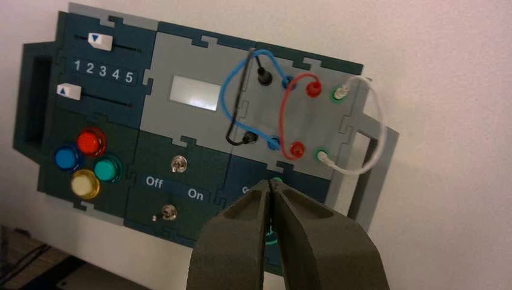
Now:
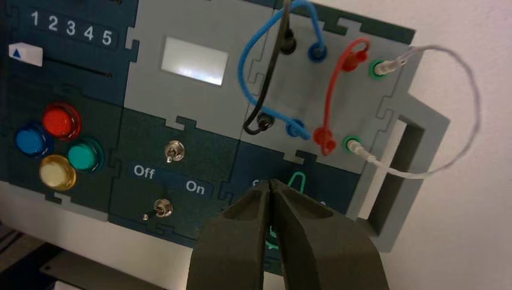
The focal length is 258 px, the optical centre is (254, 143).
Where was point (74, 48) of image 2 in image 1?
[104, 86]
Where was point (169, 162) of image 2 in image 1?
[174, 173]
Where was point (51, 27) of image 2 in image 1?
[88, 71]
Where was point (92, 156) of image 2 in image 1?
[113, 170]
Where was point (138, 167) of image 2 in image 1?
[149, 178]
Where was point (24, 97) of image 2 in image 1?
[64, 124]
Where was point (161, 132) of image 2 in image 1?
[168, 148]
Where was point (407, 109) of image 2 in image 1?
[364, 125]
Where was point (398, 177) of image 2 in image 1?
[362, 182]
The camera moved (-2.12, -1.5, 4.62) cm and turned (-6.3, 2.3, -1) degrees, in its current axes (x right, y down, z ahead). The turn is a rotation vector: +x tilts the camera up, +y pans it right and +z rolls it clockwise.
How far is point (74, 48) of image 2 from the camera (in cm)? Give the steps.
Match in image 1: (104, 86)
Lens distortion: small
Without the rotation = (104, 86) rotated by (6.3, -2.3, 1) degrees = (86, 51)
Disparity in x = 86 − 74 = 12 px
Pixels from centre = 86 − 254 = -168 px
Depth = (focal length × move right − pixels from centre × move ahead) / disparity = (258 × (-2.12) − (-168) × 4.62) / 12 = (-546.96 − (-776.16)) / 12 = 229.2 / 12 = 19.1 cm
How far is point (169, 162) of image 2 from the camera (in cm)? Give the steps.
Match in image 1: (174, 173)
Lens distortion: small
Without the rotation = (174, 173) rotated by (6.3, -2.3, 1) degrees = (163, 143)
Disparity in y = 143 − 162 = -19 px
Pixels from centre = 143 − 143 = 0 px
Depth = (focal length × move down − pixels from centre × move ahead) / disparity = (258 × (-1.5) − 0 × 4.62) / (-19) = (-387 − 0) / (-19) = -387 / (-19) = 20.4 cm
